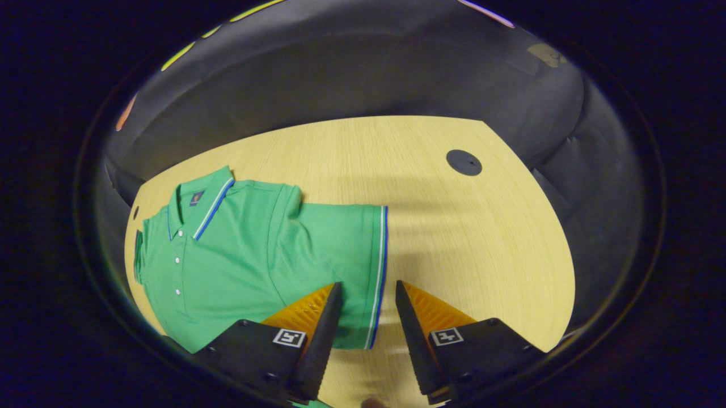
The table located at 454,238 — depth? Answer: About 16.0 centimeters
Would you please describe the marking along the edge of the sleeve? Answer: The sleeve edge has white and blue stripes running along it.
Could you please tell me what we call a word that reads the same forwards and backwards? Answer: A palindrome
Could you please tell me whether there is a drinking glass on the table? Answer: No, there is no drinking glass on the table.
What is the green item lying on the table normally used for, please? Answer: It is a shirt, normally worn as clothing on the upper body.
